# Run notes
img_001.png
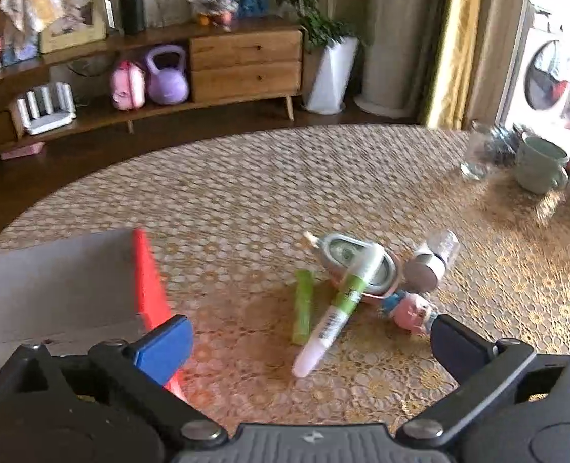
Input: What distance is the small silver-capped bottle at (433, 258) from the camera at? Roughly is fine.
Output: 14 in.
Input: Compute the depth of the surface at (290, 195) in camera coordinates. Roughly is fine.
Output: 20 in.
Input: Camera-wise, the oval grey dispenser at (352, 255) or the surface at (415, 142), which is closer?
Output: The oval grey dispenser at (352, 255).
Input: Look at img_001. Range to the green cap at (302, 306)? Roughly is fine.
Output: 13 in.
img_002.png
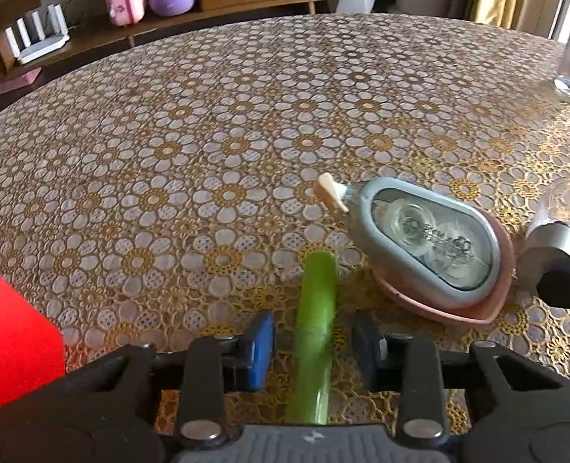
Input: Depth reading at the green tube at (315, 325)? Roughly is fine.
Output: 6 in.
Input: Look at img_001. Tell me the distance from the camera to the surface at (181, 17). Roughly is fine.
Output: 63 in.
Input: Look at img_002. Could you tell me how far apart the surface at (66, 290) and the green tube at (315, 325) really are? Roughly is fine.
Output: 6 in.
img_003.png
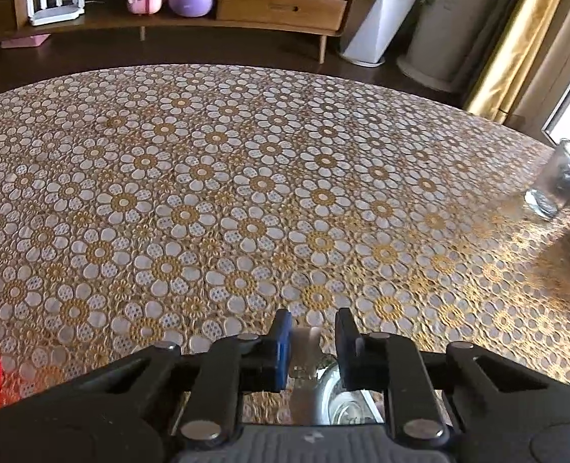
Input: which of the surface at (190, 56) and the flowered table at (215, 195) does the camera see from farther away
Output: The surface at (190, 56).
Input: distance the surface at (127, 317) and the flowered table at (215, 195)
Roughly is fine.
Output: 4 in.
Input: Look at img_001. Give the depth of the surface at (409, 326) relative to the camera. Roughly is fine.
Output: 13 in.
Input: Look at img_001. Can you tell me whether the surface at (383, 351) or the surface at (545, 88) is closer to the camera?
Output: The surface at (383, 351).
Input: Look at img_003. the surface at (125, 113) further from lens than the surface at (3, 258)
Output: Yes.
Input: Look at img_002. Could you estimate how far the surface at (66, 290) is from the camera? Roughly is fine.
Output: 7 in.
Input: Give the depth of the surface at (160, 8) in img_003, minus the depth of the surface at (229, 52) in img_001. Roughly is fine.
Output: -9 in.
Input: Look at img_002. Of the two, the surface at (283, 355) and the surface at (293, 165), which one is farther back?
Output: The surface at (293, 165).
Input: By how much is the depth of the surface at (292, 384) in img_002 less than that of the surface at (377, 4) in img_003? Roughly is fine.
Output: 45 in.
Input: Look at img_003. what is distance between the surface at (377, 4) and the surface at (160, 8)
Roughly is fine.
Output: 34 in.
